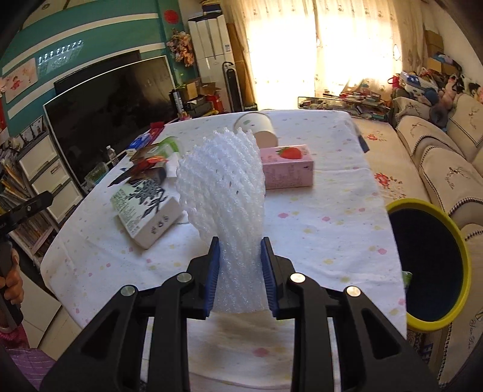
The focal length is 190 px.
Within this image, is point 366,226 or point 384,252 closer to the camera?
point 384,252

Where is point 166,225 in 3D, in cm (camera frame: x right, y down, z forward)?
(-9.1, 3.6, 21.7)

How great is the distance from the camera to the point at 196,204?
13.2 centimetres

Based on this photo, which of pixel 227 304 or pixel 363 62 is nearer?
pixel 227 304

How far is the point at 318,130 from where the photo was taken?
13.94 inches

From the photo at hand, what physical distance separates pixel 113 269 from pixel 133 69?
2031 millimetres

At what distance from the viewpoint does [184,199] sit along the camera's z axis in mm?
138

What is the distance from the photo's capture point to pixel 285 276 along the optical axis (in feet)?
0.253

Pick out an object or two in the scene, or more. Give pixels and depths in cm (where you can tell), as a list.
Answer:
- white foam net sleeve [221, 183]
- yellow-rimmed bin [428, 259]
- pink strawberry milk carton [286, 168]: 22.3 cm

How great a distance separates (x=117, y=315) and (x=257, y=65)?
3.094 meters

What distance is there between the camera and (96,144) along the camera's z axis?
1.277m

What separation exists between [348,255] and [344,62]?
2841 mm

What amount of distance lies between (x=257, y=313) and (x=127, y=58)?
2.284 meters

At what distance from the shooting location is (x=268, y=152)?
24.6cm

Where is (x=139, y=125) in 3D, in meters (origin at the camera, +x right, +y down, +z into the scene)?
(-1.057, -0.756, 1.643)

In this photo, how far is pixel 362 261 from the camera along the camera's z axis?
0.144 meters

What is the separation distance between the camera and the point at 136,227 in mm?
192

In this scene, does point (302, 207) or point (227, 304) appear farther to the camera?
point (302, 207)
